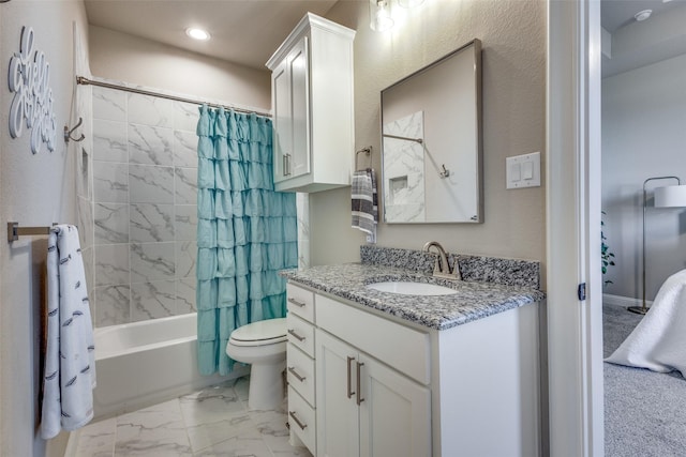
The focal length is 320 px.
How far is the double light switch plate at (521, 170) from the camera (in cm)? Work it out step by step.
Edge pixels: (523, 154), (523, 188)
Real span ≈ 11.8 cm
Span in pixels = 188 − 154 = 34 px
Distance from the camera = focal length × real span ÷ span in pixels = 320 × 11.8 ÷ 34 = 111.1 cm
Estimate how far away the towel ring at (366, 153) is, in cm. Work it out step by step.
Edge pixels: (364, 147), (364, 169)
Real span ≈ 12.9 cm
Span in pixels = 169 − 147 = 22 px
Distance from the camera = focal length × real span ÷ span in pixels = 320 × 12.9 ÷ 22 = 187.6 cm
